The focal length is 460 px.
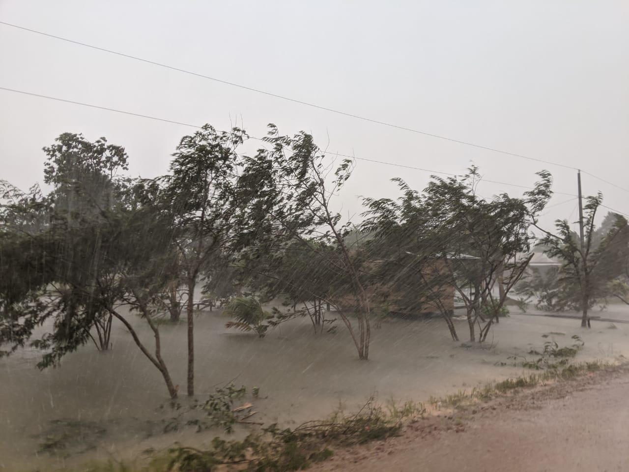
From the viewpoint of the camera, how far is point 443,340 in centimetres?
1420

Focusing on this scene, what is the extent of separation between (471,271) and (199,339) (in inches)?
315

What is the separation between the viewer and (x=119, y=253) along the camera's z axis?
23.3ft

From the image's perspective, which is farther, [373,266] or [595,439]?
[373,266]

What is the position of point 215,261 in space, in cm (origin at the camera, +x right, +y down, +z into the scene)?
(-185, 48, 858)

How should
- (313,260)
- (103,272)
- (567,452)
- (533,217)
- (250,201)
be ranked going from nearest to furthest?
(567,452) < (103,272) < (250,201) < (313,260) < (533,217)

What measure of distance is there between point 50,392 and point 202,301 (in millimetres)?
2969

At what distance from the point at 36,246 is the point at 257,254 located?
12.7 feet

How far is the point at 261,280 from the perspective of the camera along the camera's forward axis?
33.1ft

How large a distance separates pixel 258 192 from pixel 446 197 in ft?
19.4

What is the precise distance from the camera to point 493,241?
12891mm

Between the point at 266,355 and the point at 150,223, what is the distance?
5252 mm

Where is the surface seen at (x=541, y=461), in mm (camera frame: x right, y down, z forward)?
(2128, 2114, 4297)

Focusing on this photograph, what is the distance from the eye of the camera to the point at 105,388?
838 cm

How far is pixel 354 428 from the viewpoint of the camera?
19.3 feet

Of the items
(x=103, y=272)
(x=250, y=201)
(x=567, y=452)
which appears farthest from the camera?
(x=250, y=201)

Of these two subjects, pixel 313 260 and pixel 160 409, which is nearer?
pixel 160 409

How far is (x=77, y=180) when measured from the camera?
24.4ft

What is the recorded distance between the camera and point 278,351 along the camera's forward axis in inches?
461

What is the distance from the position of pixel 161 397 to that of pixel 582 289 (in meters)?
15.7

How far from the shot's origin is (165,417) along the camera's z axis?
7.29 m

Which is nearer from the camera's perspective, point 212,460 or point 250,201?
point 212,460

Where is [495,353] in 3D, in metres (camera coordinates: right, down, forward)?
(4.94, 3.20, 12.52)
